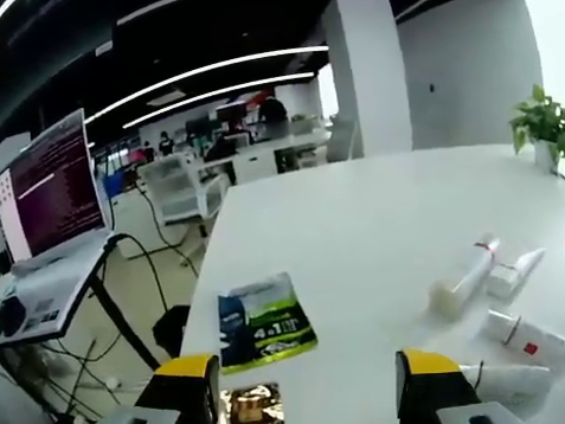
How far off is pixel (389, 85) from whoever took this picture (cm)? Approximately 256.7 centimetres
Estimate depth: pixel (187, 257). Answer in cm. Approximately 228.9 centimetres
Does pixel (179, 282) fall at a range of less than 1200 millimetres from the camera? No
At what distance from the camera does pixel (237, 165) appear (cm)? Approximately 237.8 centimetres
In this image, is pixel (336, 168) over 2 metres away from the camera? No
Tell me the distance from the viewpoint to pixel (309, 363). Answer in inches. Approximately 8.9 inches
